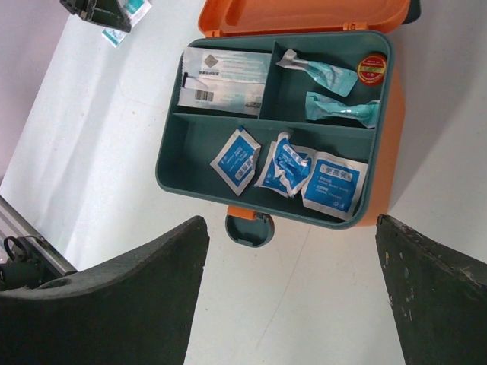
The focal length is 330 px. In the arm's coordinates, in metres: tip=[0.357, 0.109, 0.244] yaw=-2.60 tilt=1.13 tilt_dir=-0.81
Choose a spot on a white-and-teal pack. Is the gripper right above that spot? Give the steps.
White-and-teal pack: at (331, 192)
Going straight down, the gripper lands at: (348, 231)
Offset right in the image: about -0.018 m
Offset up in the image: about 0.033 m
Image right, in the arm's axes = (cos(yaw), sin(yaw)) = (cos(-2.60), sin(-2.60)) = (-0.857, -0.516)
Image up, in the arm's axes = (-sin(yaw), cos(yaw)) = (0.516, -0.857)
Move = offset right * image right + offset up * image up = -0.018 * (-0.857, -0.516) + 0.033 * (0.516, -0.857) = (0.032, -0.019) m
Target = tip + move = (0.357, 0.109) + (0.032, -0.019) = (0.389, 0.090) m
Length of the move = sqrt(0.032^2 + (-0.019)^2) = 0.037 m
Lined up (within 0.02 m)? 0.037 >= 0.02, so no
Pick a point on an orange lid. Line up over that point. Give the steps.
Orange lid: at (230, 17)
Going straight down, the gripper lands at: (348, 231)
Offset right in the image: about -0.132 m
Offset up in the image: about 0.237 m
Image right, in the arm's axes = (cos(yaw), sin(yaw)) = (cos(-2.60), sin(-2.60)) = (-0.857, -0.516)
Image up, in the arm's axes = (-sin(yaw), cos(yaw)) = (0.516, -0.857)
Move = offset right * image right + offset up * image up = -0.132 * (-0.857, -0.516) + 0.237 * (0.516, -0.857) = (0.235, -0.135) m
Target = tip + move = (0.357, 0.109) + (0.235, -0.135) = (0.592, -0.026) m
Length of the move = sqrt(0.235^2 + (-0.135)^2) = 0.271 m
Lined up already (within 0.02 m)? 0.271 >= 0.02, so no
